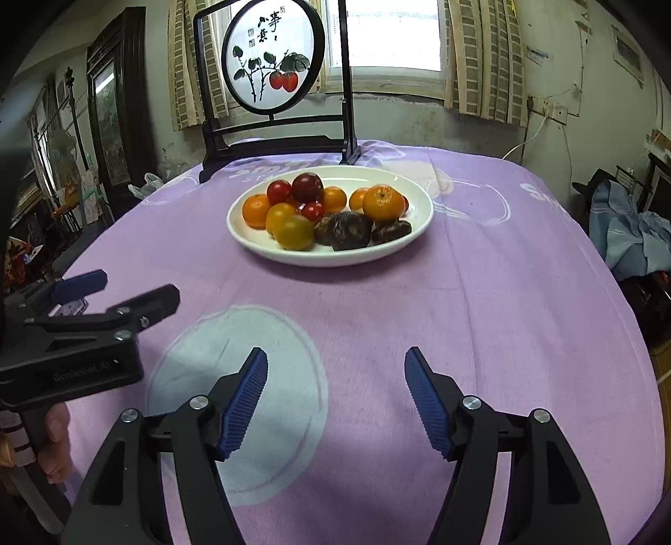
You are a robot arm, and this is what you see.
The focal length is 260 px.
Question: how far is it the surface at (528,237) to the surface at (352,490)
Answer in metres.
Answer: 0.351 m

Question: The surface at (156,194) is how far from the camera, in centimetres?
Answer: 47.1 cm

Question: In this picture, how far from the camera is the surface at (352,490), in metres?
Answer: 0.118 m

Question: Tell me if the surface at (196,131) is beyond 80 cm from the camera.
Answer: yes

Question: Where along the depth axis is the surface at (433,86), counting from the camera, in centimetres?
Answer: 76.5 cm

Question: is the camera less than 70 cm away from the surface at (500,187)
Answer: yes

